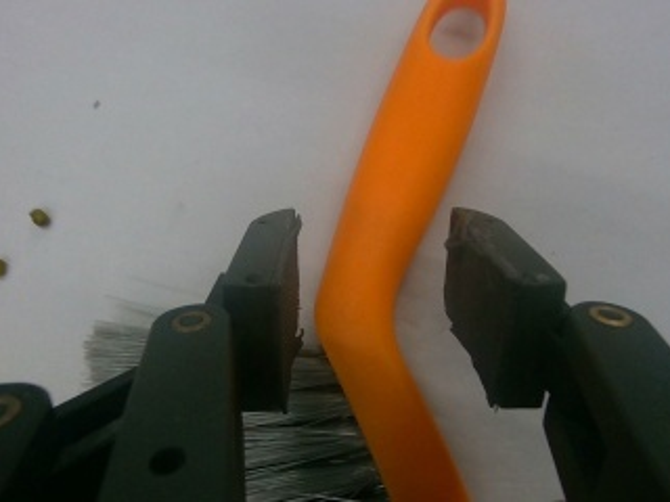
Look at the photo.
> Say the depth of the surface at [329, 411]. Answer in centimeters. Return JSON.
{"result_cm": 10.7}
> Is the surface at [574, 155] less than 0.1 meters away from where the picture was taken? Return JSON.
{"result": false}
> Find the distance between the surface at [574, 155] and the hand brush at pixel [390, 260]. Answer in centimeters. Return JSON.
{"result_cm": 6.4}
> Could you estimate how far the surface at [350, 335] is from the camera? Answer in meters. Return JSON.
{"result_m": 0.107}
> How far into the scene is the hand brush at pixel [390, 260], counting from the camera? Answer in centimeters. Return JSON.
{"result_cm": 11.1}
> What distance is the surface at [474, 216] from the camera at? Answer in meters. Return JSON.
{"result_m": 0.095}
